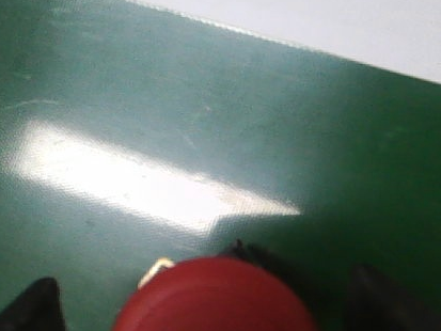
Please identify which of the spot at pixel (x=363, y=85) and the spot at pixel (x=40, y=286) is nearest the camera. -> The nearer one is the spot at pixel (x=40, y=286).
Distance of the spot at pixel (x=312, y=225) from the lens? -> Around 160 mm.
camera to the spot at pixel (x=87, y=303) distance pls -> 163 mm, roughly.
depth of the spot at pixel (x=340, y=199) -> 161 mm or so.
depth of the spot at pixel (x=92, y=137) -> The depth is 171 mm.
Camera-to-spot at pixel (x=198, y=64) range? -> Roughly 170 mm from the viewpoint.
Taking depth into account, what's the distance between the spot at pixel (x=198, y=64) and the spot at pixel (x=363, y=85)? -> My estimate is 52 mm.
